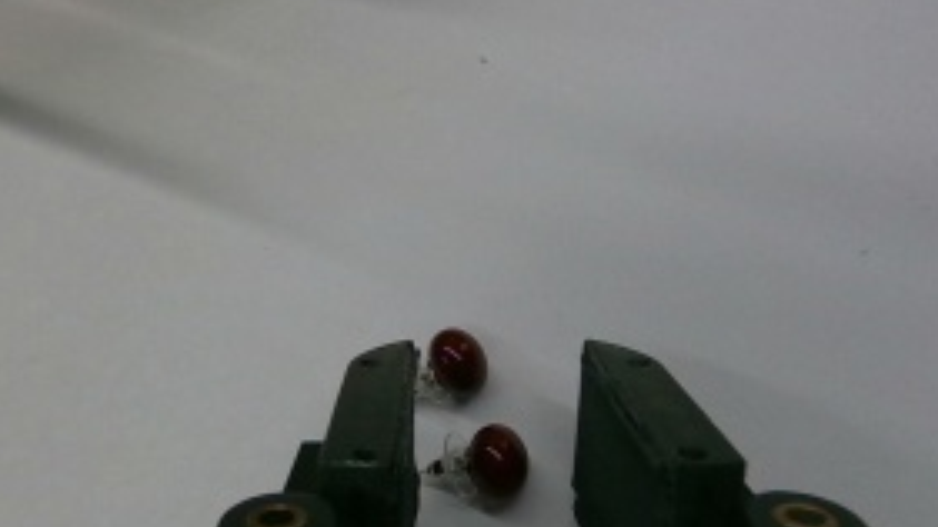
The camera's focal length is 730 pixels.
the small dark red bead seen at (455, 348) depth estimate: 4.6 inches
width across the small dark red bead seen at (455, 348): 0.4 inches
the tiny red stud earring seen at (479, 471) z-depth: 4.4 inches
